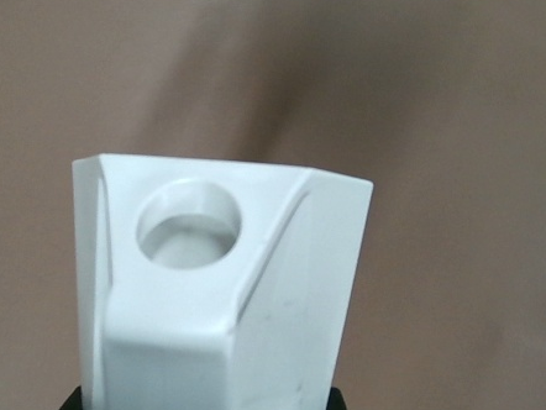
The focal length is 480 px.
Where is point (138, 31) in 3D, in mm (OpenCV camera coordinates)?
(-143, -184, 514)

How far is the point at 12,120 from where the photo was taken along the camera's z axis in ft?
1.54

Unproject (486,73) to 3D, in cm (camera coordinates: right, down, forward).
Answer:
(25.4, -15.6, 60.6)

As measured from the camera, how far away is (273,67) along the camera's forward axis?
0.54m

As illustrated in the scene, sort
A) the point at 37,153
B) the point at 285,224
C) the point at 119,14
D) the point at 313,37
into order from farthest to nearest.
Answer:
the point at 313,37
the point at 119,14
the point at 37,153
the point at 285,224

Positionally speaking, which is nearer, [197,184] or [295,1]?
[197,184]

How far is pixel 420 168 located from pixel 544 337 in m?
0.25

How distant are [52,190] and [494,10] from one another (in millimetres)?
559

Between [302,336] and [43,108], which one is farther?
[43,108]

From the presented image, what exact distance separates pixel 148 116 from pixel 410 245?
32.1 centimetres

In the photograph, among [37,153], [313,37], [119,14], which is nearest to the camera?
[37,153]

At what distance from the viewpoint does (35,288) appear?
0.45m

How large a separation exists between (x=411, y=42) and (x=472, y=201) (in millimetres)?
199

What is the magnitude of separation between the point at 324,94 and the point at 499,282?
298 mm

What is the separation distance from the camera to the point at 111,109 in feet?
1.62

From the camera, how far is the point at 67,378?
44.6 cm

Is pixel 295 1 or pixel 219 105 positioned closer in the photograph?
pixel 219 105

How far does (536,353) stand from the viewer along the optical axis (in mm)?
570

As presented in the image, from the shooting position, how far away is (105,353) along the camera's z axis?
0.323ft

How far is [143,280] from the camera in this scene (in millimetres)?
103

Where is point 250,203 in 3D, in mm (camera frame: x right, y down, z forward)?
(-6, 0, 115)

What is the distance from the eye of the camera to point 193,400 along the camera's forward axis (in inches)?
3.99

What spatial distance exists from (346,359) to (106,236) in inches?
17.74
